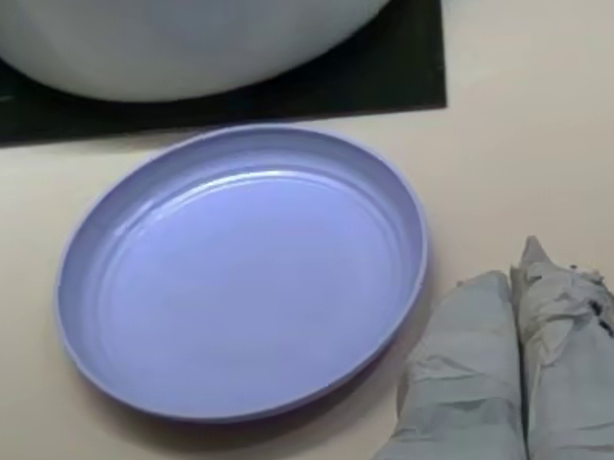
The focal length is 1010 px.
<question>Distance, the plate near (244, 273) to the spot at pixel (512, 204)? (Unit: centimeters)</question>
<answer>15.2cm.</answer>
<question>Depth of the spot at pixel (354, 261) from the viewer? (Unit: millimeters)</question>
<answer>546mm.</answer>
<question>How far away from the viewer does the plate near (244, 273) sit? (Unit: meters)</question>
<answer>0.558m.</answer>
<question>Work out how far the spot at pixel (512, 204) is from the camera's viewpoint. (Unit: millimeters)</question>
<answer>557mm.</answer>
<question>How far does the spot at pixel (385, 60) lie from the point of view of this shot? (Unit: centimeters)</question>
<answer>65.2cm.</answer>
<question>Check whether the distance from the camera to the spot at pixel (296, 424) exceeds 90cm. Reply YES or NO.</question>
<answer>NO.</answer>
